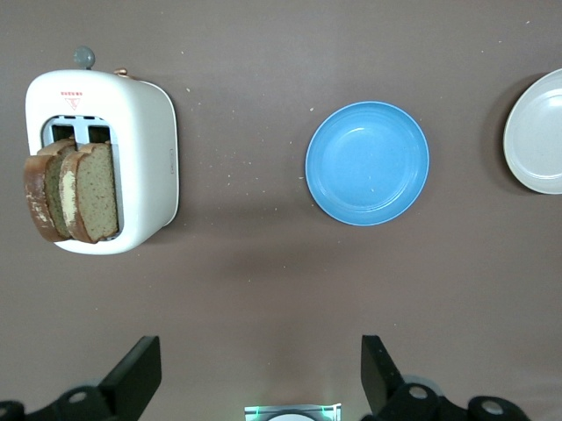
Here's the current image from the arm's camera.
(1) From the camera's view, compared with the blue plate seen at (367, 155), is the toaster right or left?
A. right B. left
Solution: B
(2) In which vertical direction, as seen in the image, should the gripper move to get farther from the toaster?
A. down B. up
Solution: A
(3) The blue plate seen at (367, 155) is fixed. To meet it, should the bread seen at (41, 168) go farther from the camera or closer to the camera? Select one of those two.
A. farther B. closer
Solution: A
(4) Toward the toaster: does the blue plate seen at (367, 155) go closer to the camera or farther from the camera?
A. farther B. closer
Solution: B
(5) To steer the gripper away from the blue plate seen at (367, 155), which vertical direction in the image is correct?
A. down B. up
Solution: A
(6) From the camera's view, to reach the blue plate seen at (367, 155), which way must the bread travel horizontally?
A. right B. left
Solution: A
